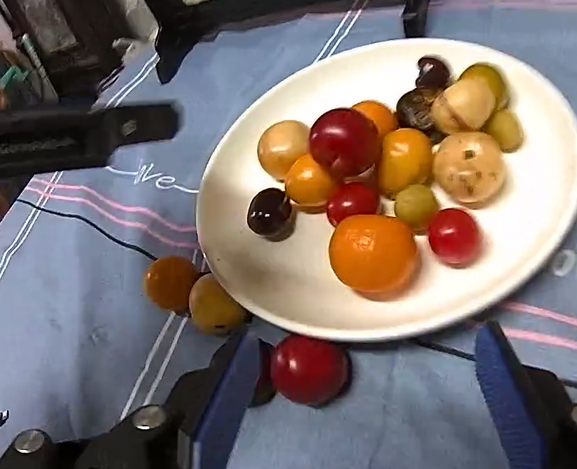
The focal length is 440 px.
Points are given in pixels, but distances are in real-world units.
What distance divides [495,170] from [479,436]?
144 mm

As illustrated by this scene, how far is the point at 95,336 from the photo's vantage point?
12.42 inches

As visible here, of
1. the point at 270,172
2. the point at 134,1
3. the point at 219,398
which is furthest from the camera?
the point at 134,1

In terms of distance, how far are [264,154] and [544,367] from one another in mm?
226

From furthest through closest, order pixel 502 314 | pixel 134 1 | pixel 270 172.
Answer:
pixel 134 1
pixel 270 172
pixel 502 314

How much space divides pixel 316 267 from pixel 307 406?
3.30 inches

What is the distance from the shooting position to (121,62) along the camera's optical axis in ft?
4.791

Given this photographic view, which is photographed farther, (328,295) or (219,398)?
(328,295)

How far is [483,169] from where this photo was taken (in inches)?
8.79

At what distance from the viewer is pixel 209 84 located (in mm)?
471

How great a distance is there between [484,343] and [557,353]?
11.0 centimetres

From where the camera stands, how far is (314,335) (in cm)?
20.7

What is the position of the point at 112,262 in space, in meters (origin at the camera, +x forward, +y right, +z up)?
(0.357, -0.154, -0.025)

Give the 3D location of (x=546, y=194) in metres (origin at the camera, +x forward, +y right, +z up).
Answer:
(0.215, 0.144, 0.023)

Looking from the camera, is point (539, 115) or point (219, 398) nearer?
point (219, 398)

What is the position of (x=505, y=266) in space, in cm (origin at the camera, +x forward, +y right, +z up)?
(20.4, 11.1, -1.7)

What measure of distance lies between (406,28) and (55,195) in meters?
0.434

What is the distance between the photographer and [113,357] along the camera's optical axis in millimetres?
297

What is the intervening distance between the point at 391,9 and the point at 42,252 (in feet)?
1.543

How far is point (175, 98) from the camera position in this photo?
49.6 centimetres

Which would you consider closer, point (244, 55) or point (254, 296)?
point (254, 296)

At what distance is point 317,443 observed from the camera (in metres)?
0.208

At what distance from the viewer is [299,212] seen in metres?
0.295
